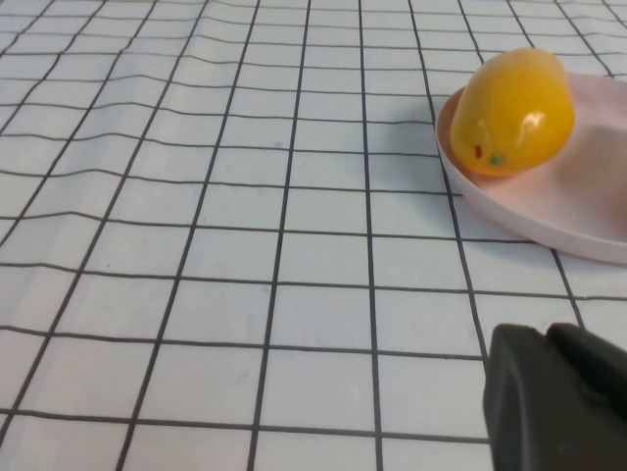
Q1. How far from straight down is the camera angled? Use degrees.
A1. About 48°.

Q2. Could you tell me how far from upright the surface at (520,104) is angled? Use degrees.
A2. About 55°.

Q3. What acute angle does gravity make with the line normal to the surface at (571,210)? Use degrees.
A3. About 1°.

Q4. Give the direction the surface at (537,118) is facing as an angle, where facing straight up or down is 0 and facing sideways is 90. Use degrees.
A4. About 50°.

